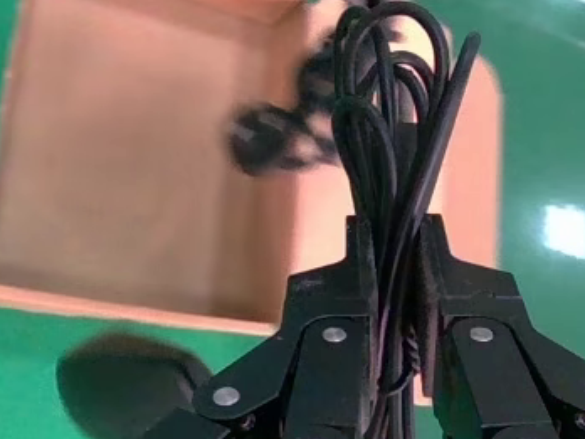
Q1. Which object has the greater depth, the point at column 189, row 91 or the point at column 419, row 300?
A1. point at column 189, row 91

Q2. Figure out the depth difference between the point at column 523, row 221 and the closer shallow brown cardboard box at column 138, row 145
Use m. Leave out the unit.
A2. 0.143

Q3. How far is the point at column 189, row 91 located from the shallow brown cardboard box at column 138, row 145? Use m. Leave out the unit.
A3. 0.053

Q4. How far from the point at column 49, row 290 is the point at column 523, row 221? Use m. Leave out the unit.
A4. 0.393

